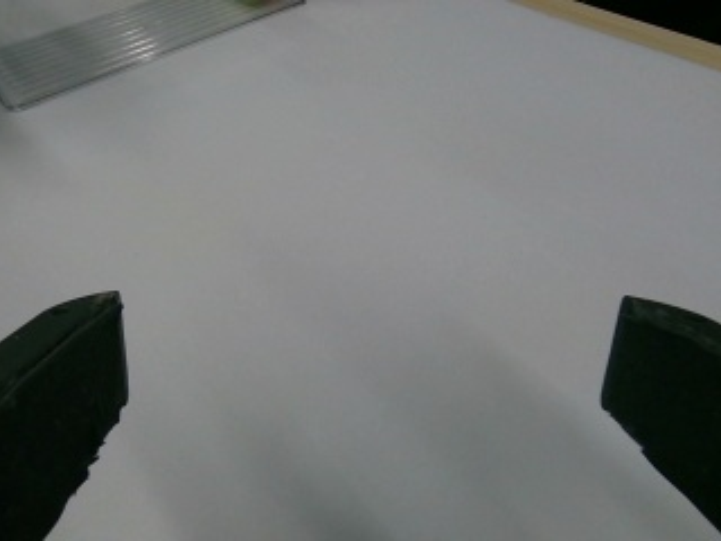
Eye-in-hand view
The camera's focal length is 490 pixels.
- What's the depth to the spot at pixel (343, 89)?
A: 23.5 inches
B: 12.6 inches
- B
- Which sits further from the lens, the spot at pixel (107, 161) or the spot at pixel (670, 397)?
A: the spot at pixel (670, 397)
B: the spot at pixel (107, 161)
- B
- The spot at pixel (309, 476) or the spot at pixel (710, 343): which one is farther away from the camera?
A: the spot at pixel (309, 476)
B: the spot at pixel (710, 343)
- A
